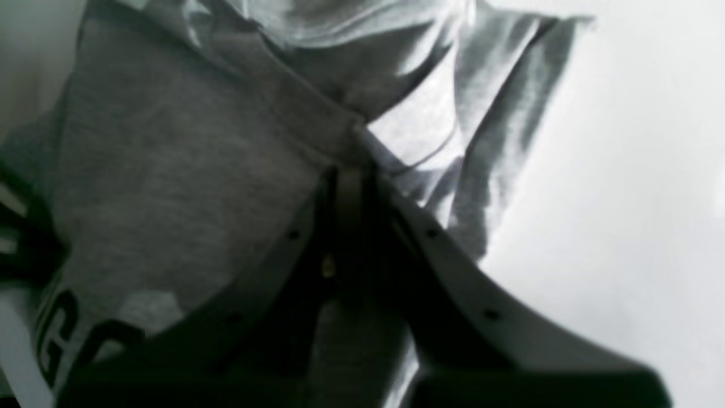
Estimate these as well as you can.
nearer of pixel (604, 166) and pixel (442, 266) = pixel (442, 266)
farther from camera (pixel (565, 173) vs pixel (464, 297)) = pixel (565, 173)
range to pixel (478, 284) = 0.066 m
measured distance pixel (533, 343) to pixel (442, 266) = 0.024 m
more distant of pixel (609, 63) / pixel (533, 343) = pixel (609, 63)
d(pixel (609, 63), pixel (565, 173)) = 0.054 m
